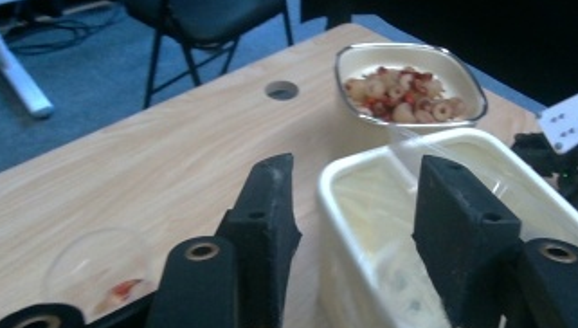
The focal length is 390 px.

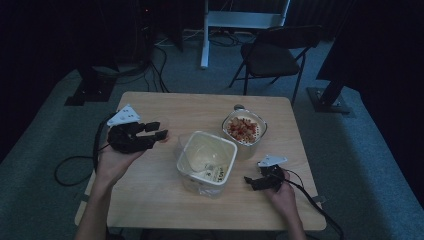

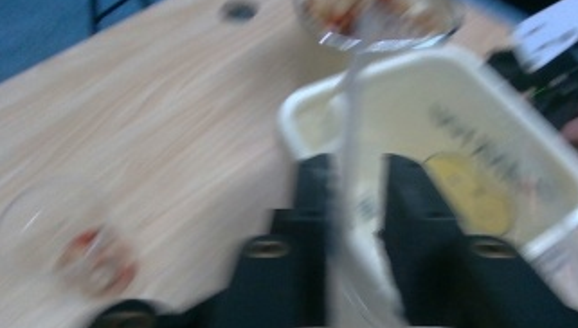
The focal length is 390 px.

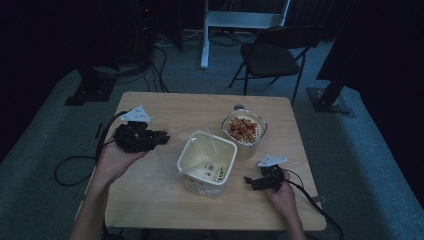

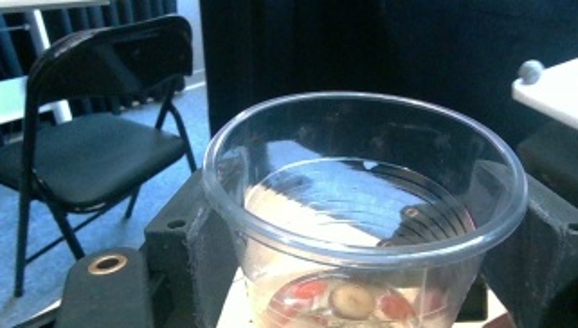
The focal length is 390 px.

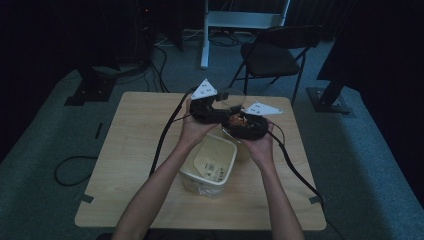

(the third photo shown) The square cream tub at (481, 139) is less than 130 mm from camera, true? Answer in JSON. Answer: {"result": false}
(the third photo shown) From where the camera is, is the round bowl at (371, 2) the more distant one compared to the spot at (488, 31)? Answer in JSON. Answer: {"result": false}
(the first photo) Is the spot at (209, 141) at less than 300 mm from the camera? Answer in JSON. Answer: {"result": false}
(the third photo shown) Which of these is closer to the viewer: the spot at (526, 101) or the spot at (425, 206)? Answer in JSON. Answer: {"result": "spot at (425, 206)"}
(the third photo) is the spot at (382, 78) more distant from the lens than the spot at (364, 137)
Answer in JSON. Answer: {"result": false}
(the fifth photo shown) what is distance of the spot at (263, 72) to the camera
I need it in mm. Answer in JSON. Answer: {"result_mm": 1422}
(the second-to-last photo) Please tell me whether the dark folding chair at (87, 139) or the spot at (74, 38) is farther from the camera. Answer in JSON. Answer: {"result": "dark folding chair at (87, 139)"}
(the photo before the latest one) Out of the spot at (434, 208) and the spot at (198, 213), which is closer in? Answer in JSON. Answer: {"result": "spot at (198, 213)"}
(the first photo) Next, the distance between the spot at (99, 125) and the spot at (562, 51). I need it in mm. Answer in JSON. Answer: {"result_mm": 1554}
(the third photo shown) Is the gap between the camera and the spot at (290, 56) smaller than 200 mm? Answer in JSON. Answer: {"result": false}
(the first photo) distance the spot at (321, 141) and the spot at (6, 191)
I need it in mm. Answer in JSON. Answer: {"result_mm": 361}
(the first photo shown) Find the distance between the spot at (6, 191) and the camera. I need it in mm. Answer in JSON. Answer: {"result_mm": 451}
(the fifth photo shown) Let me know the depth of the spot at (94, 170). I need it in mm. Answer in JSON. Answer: {"result_mm": 953}
